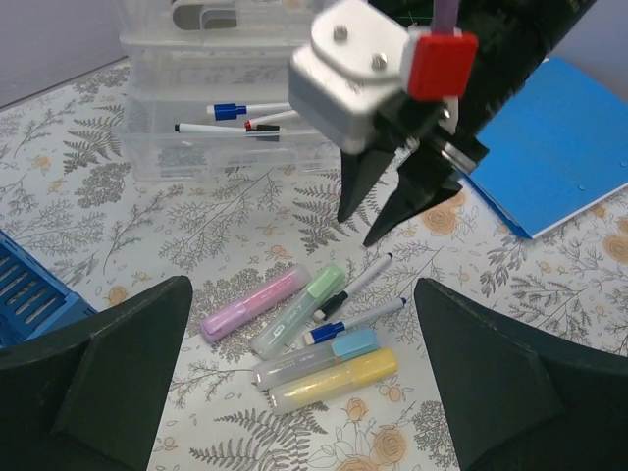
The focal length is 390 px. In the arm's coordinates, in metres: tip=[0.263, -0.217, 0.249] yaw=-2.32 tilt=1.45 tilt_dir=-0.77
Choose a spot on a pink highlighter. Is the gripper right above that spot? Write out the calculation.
Pink highlighter: pixel (287, 284)
Where the gripper would land: (281, 395)
Error right in the picture ≈ 0.001 m
Error up in the picture ≈ 0.103 m
Picture right, in the arm's axes = (cos(yaw), sin(yaw)) = (cos(-2.32), sin(-2.32)) = (-0.681, -0.732)
Picture up, in the arm's axes = (-sin(yaw), cos(yaw)) = (0.732, -0.681)
Move = error right * picture right + error up * picture up = 0.001 * (-0.681, -0.732) + 0.103 * (0.732, -0.681) = (0.075, -0.071) m
New position = tip + move = (0.263, -0.217) + (0.075, -0.071) = (0.338, -0.288) m
Length of the move = sqrt(0.075^2 + (-0.071)^2) = 0.103 m
Lined up (within 0.02 m)? 0.103 >= 0.02, so no
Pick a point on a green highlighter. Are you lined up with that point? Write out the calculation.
Green highlighter: pixel (285, 328)
Where the gripper would land: (281, 395)
Error right in the picture ≈ 0.001 m
Error up in the picture ≈ 0.059 m
Picture right, in the arm's axes = (cos(yaw), sin(yaw)) = (cos(-2.32), sin(-2.32)) = (-0.681, -0.732)
Picture up, in the arm's axes = (-sin(yaw), cos(yaw)) = (0.732, -0.681)
Move = error right * picture right + error up * picture up = 0.001 * (-0.681, -0.732) + 0.059 * (0.732, -0.681) = (0.043, -0.041) m
New position = tip + move = (0.263, -0.217) + (0.043, -0.041) = (0.306, -0.258) m
Length of the move = sqrt(0.043^2 + (-0.041)^2) = 0.059 m
Lined up (within 0.02 m)? 0.059 >= 0.02, so no
